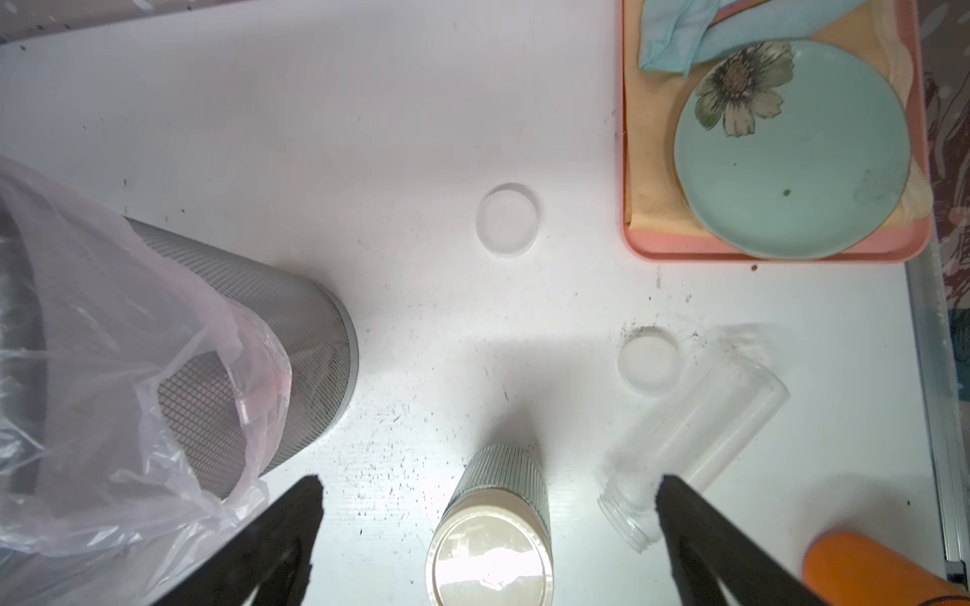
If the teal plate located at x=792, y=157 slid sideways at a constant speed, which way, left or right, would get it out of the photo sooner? right
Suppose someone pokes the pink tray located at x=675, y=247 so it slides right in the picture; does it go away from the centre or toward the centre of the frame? away from the centre
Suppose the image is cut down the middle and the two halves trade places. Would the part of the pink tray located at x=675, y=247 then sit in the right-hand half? no
